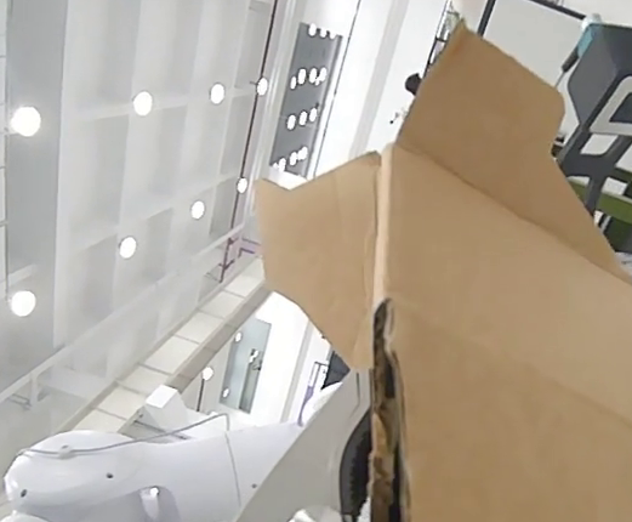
Q1. What depth would a depth sensor at the camera report for pixel (206,350), in meters? Leave out the unit.
A1. 6.27

Q2. Tell me the distance from the viewpoint to pixel (282,39). In meters, please. Leave out the unit.
A2. 6.79

Q3. Not the pixel distance, the real one: how far is pixel (220,153) from pixel (206,350), in meters? Leave out the unit.
A3. 2.19

Q4. How far away from the viewer does pixel (220,153) sit, in meters? Leave out the unit.
A4. 6.89

Q5. Let me know the depth of pixel (231,216). In meters, please. Leave out the unit.
A5. 7.26

